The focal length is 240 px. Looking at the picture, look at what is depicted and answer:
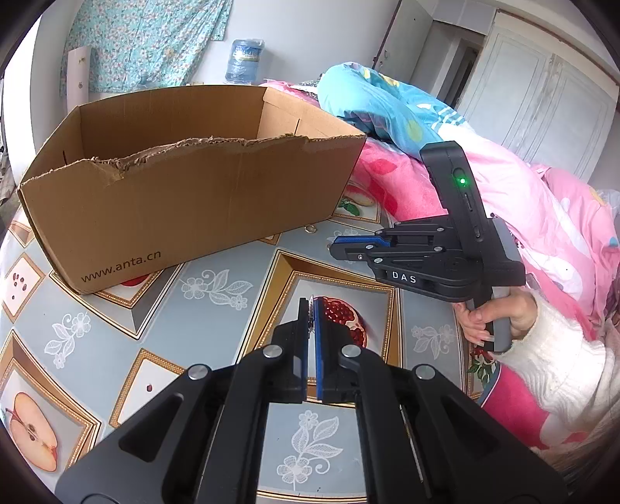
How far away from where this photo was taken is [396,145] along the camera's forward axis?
1.638 ft

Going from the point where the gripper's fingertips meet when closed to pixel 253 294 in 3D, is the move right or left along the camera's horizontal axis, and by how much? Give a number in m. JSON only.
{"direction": "left", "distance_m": 0.050}

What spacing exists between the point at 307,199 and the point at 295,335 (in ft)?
0.567

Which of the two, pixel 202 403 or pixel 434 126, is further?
pixel 434 126

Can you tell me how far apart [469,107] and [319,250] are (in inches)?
109.49

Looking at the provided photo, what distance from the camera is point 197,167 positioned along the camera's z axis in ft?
0.453

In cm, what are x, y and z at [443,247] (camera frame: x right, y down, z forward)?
(9.8, 0.0, 16.3)

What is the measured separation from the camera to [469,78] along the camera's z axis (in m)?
1.744

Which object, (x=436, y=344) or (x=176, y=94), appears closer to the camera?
(x=436, y=344)

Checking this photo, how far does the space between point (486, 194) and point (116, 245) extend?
0.671m

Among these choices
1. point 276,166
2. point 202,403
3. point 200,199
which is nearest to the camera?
point 202,403

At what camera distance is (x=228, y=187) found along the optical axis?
169 millimetres

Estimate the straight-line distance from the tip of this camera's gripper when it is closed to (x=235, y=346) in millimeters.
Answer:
74

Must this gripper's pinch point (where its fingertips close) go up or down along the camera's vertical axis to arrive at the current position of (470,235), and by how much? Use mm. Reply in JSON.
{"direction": "up", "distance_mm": 43}

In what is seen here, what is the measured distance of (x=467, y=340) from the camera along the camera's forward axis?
214mm

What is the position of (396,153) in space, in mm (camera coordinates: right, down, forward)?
(189, -212, 488)

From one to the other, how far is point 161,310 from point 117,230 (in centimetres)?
7.1

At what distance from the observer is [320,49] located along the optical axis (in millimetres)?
1677

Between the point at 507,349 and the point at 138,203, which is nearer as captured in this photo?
the point at 138,203

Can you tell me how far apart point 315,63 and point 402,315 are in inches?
94.06

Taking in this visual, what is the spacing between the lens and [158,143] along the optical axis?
0.911 feet

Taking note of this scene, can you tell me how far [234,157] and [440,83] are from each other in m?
3.443

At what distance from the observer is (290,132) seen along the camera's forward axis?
30.8cm

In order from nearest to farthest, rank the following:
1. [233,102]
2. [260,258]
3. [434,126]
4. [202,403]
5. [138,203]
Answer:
[202,403], [138,203], [260,258], [233,102], [434,126]

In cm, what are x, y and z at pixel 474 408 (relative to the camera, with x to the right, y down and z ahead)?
(4.8, 4.8, 4.7)

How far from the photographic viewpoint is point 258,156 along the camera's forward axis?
165mm

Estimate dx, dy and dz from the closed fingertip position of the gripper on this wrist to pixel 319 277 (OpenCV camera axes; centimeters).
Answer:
(0.6, -0.7, 9.7)
